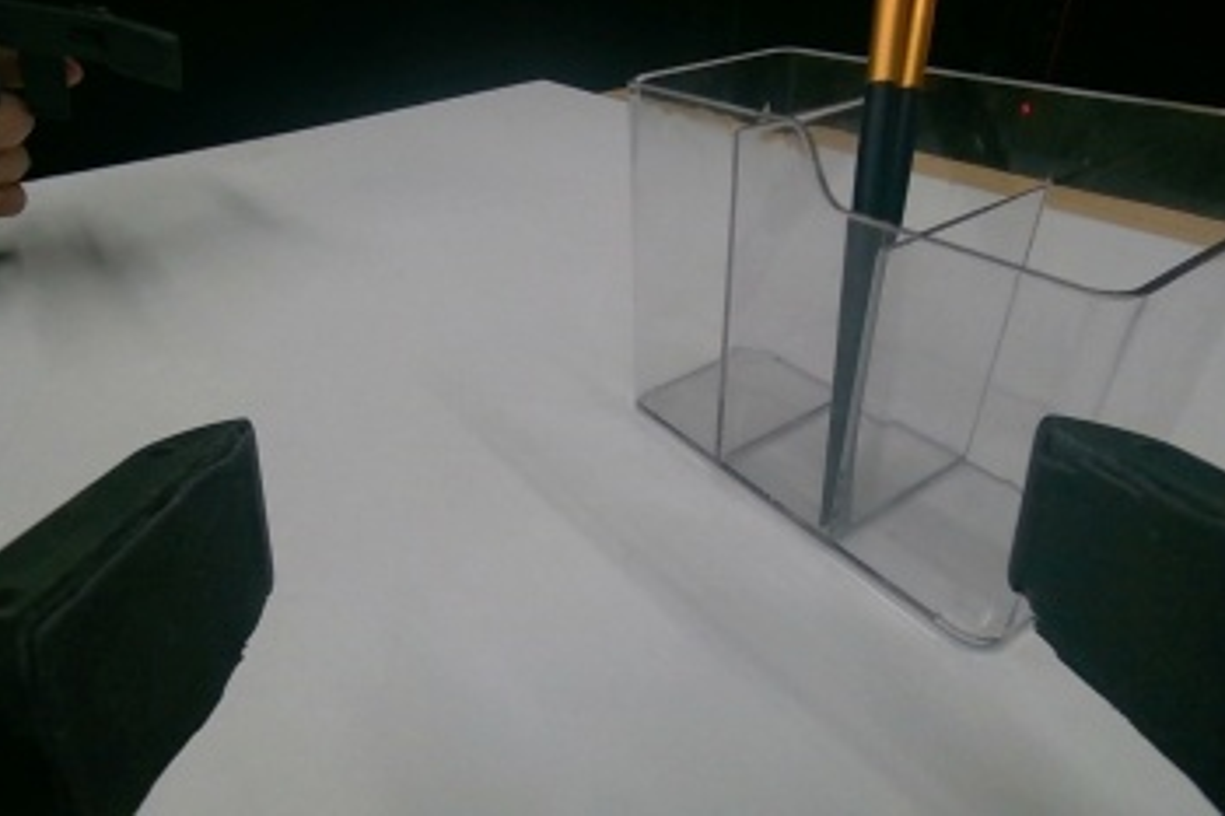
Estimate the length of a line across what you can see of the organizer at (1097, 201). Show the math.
Physical span ~ 13.2 cm
Edges: (638, 311), (1192, 391)
Apparent span = sqrt((1192 - 638)**2 + (391 - 311)**2) = 560 px
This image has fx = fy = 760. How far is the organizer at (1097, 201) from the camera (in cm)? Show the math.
Depth = focal length * physical span / apparent span = 760 * 13.2 / 560 = 17.9 cm
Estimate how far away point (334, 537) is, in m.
0.210
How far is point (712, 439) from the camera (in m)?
0.224
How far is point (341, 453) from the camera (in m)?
0.242
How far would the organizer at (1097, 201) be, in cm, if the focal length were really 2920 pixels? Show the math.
Depth = focal length * physical span / apparent span = 2920 * 13.2 / 560 = 68.8 cm
